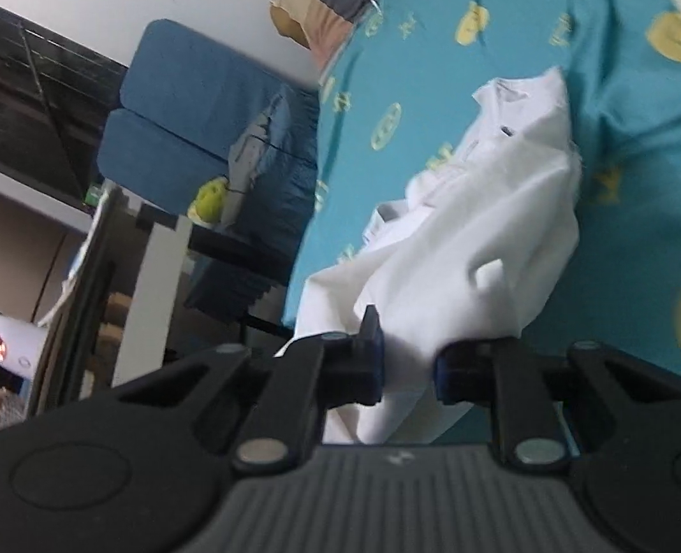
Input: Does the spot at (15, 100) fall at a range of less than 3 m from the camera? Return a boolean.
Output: True
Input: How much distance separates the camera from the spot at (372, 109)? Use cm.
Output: Roughly 75.0 cm from the viewpoint.
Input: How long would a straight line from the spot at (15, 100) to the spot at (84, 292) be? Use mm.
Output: 1386 mm
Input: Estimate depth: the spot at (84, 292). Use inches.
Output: Depth: 33.8 in.
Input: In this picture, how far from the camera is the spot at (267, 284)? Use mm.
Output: That's 1519 mm.
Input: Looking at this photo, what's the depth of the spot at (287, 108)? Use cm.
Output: Its depth is about 129.0 cm.
